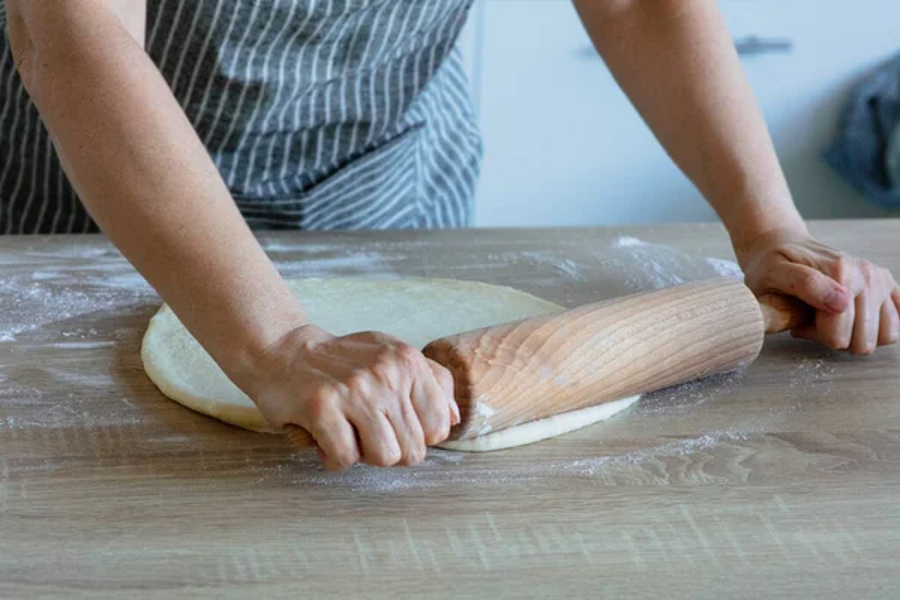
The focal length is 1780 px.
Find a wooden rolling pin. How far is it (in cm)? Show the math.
Location: (603, 351)
Endpoints: (288, 432), (806, 306)
Apparent span = √((806 − 288)² + (432 − 306)²) = 533 px
Actual span ≈ 33.6 cm
Distance from the camera = focal length × actual span / apparent span = 1780 × 33.6 / 533 = 112.2 cm
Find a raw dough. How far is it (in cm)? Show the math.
Location: (357, 315)
Endpoints: (141, 351), (632, 401)
Apparent span = √((632 − 141)² + (401 − 351)²) = 494 px
Actual span ≈ 34.7 cm
Distance from the camera = focal length × actual span / apparent span = 1780 × 34.7 / 494 = 125.0 cm
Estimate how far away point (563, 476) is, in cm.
107.1
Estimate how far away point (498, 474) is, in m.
1.073
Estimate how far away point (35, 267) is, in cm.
135.3
